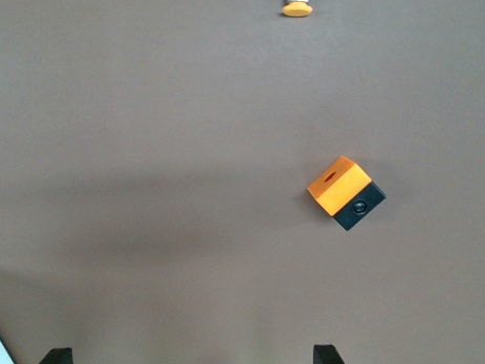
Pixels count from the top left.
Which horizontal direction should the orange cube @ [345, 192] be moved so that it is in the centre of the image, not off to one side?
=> Left.
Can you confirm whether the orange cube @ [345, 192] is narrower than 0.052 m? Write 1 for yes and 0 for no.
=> 0
